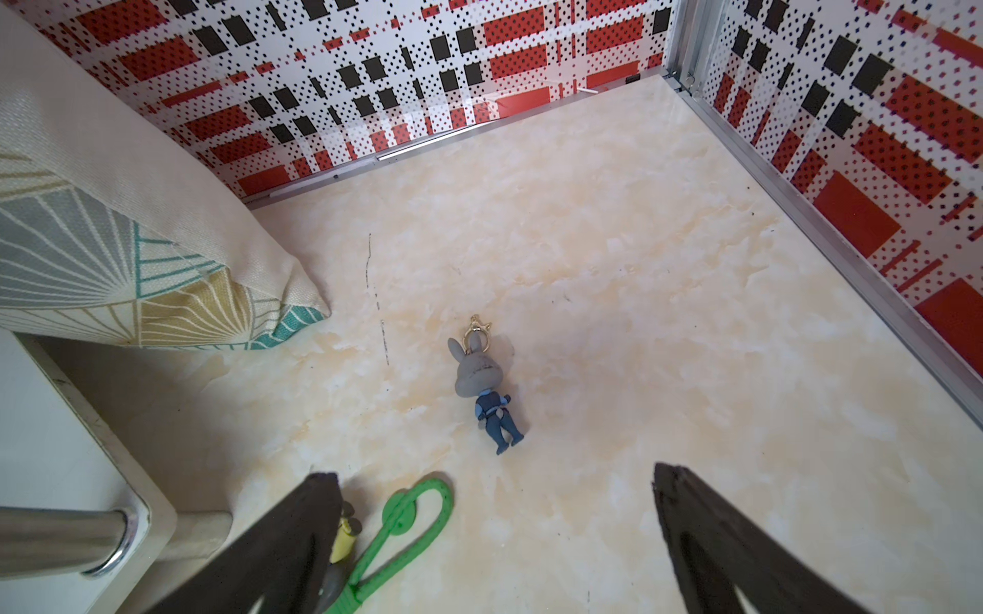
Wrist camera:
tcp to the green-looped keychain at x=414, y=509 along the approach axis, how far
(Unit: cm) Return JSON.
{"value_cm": 8.3}
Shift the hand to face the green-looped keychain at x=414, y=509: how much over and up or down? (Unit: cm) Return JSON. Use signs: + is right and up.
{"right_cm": -5.4, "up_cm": -12.9}
